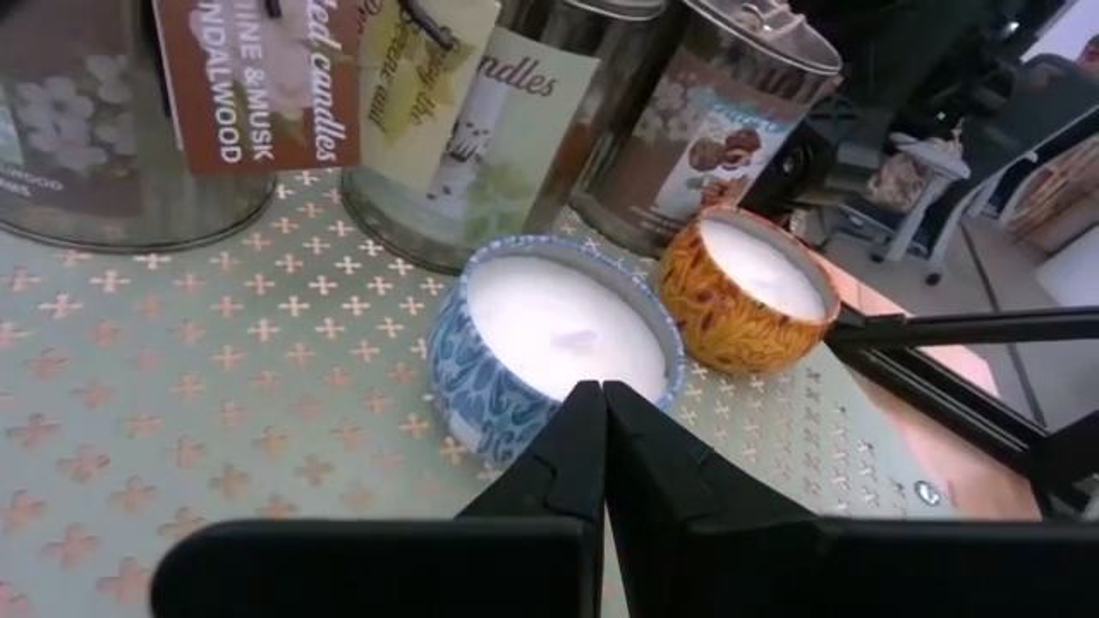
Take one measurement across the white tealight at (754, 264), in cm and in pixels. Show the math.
Actual size ≈ 5.6 cm
Endpoints: (700, 221), (822, 319)
Size in pixels = sqrt((822 - 700)^2 + (319 - 221)^2) = 156 px
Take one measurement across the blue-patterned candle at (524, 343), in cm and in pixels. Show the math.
Actual size ≈ 6.5 cm
Endpoints: (431, 377), (654, 298)
Size in pixels = sqrt((654 - 431)^2 + (377 - 298)^2) = 237 px
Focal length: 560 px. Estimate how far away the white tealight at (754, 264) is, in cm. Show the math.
Depth = focal length * actual size / size in pixels = 560 * 5.6 / 156 = 20.1 cm
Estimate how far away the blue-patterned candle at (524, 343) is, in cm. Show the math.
Depth = focal length * actual size / size in pixels = 560 * 6.5 / 237 = 15.4 cm
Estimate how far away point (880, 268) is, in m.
2.242
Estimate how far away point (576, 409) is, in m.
0.091
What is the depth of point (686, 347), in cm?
20.1
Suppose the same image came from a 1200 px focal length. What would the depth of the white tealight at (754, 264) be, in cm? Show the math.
Depth = focal length * actual size / size in pixels = 1200 * 5.6 / 156 = 43.1 cm
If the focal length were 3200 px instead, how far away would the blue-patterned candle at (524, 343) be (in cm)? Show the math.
Depth = focal length * actual size / size in pixels = 3200 * 6.5 / 237 = 87.8 cm
